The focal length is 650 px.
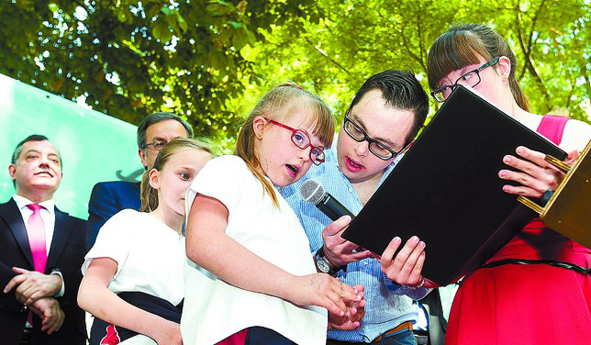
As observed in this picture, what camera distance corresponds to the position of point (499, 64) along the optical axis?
2.56m

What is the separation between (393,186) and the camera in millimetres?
2018

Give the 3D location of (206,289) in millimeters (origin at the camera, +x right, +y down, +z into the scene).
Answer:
(-278, 363, 2033)

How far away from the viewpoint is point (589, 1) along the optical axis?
8.49 meters

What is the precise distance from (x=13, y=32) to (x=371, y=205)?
6925mm

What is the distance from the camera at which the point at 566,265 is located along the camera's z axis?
2.13 metres

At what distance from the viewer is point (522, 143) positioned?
1939mm

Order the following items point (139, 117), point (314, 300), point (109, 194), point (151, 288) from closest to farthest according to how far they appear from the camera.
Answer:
1. point (314, 300)
2. point (151, 288)
3. point (109, 194)
4. point (139, 117)

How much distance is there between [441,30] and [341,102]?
1.69 meters

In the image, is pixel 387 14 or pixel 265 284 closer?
pixel 265 284

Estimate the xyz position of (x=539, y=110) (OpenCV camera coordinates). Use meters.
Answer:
(3.36, -0.86, 9.04)

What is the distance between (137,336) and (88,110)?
2964mm

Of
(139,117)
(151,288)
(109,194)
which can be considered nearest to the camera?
(151,288)

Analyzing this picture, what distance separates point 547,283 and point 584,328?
0.17 meters

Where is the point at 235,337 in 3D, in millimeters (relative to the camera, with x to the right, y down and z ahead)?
(-174, 477, 1896)

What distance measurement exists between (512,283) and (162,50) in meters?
6.50

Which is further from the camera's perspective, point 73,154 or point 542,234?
point 73,154

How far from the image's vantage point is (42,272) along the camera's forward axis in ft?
13.2

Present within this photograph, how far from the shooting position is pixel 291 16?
27.3 ft

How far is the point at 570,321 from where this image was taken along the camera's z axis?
6.78 feet

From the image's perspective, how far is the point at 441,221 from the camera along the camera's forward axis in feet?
6.87

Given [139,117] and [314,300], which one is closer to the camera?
[314,300]

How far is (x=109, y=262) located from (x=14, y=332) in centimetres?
155
